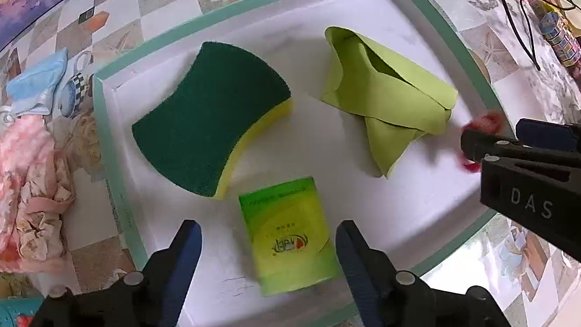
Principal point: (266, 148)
Q1. Find the green tissue pack in the camera frame (x forward, y left, z up) and report its coordinates in centimeters.
A1. 15.4, -1.2, -4.6

Q2. Suppose the camera sits at the origin with axes x forward, y left, z up. Where, in centimeters, is the green-and-yellow sponge?
A2. 16.6, 3.5, 2.4

